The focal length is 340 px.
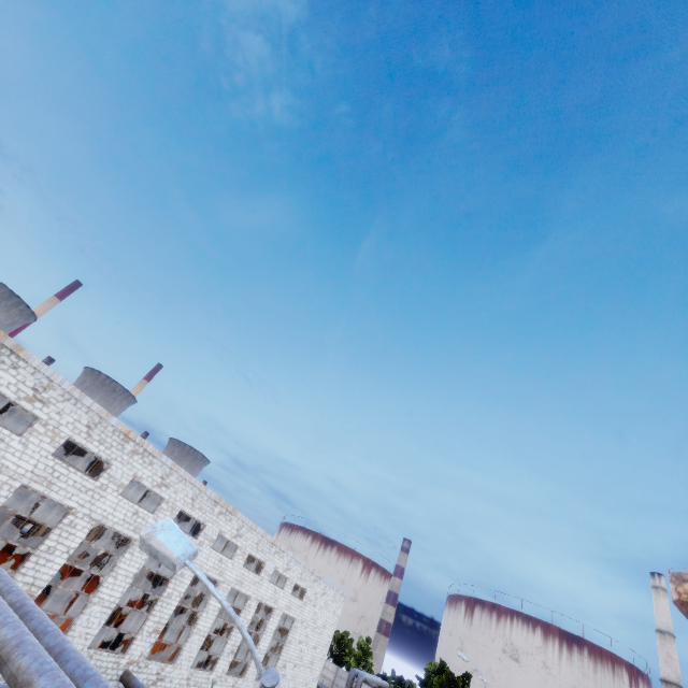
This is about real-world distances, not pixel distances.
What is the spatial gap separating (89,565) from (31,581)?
45583 millimetres

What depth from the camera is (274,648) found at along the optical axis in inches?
1342

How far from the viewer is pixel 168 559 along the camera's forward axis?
4969 mm

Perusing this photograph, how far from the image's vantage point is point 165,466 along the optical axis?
22.0 m

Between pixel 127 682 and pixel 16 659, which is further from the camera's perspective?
pixel 127 682

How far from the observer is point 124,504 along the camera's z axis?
1997 centimetres

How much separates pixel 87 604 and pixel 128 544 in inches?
121

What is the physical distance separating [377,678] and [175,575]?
35.8 meters

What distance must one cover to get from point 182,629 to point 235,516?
23.3 m

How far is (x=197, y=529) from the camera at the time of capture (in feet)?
150

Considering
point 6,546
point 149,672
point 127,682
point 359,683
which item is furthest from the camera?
point 359,683

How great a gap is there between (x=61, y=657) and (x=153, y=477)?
15605 mm

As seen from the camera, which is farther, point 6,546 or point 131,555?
point 6,546

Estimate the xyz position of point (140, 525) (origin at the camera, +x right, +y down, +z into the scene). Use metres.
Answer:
(-12.32, 10.96, 20.81)

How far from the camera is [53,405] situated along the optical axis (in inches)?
666

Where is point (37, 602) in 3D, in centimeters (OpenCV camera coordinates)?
(-1720, 1449, 1928)

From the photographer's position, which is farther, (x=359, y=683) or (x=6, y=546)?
(x=359, y=683)

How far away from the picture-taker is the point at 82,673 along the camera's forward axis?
6781 millimetres

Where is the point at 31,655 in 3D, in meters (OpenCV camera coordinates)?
(-5.82, 5.80, 6.41)

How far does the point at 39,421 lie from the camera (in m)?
16.5

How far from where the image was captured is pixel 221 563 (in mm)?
26297

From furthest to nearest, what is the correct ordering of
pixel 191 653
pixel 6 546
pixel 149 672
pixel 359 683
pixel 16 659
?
pixel 359 683 → pixel 6 546 → pixel 191 653 → pixel 149 672 → pixel 16 659

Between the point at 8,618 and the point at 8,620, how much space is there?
0.08 metres
